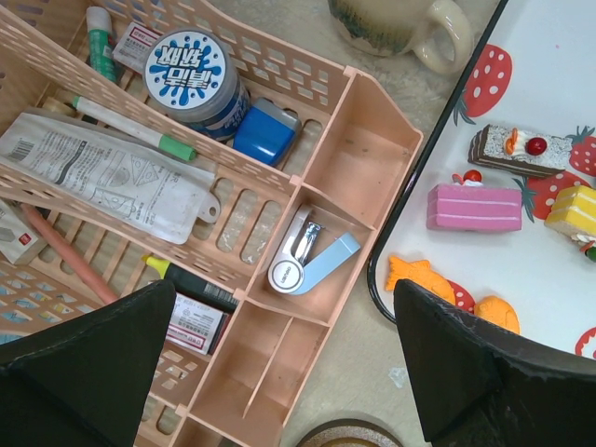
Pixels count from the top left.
Q: What is the distance between the camera and the yellow cake seen at (572, 218)? No need to be exact. Say it as you would aloud.
A: twenty-eight centimetres
Q: Do you need to move left to be aligned with the yellow cake seen at (572, 218)?
A: no
